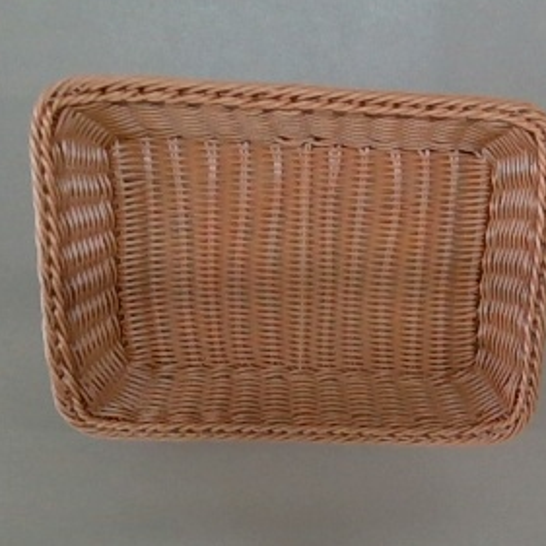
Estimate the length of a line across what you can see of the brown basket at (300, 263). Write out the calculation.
Real size ≈ 24.1 cm
Edge pixels: (290, 438), (296, 86)
Size in pixels = √((296 − 290)² + (438 − 86)²) = 352 px
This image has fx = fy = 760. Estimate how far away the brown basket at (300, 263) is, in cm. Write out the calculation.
Depth = focal length × real size ÷ size in pixels = 760 × 24.1 ÷ 352 = 52.0 cm
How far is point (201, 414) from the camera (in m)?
0.546
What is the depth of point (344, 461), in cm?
61.6
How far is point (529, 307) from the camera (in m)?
0.531
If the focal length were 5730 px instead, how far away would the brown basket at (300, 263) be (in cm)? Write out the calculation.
Depth = focal length × real size ÷ size in pixels = 5730 × 24.1 ÷ 352 = 392.3 cm
